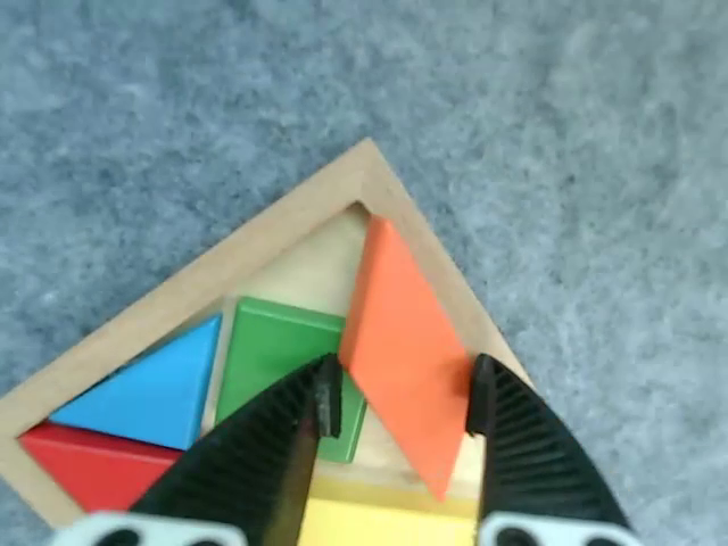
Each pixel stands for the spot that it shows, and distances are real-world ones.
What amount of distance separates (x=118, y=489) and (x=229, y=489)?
65 millimetres

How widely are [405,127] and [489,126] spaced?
0.019 metres

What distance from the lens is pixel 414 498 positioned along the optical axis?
0.138 metres

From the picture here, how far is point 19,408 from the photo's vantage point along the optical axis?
0.124 m

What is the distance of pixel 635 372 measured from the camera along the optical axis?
133 millimetres

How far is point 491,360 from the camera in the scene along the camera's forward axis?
120 millimetres

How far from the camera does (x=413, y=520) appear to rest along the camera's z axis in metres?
0.133

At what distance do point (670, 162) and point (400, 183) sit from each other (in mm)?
63

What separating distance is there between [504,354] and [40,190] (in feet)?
0.386

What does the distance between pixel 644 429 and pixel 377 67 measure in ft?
0.377

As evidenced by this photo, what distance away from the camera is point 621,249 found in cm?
12.5

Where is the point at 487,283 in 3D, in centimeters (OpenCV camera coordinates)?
(2.7, 0.3, 12.7)

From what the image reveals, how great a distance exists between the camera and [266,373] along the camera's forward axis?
0.128 m

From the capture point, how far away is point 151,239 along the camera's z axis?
123 mm

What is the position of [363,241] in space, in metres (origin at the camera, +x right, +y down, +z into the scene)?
(-0.003, -0.008, 0.121)

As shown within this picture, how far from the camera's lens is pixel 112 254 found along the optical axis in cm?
12.4

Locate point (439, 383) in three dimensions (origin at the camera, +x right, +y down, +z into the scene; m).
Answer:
(0.015, 0.027, 0.126)

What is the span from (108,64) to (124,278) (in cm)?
4.9
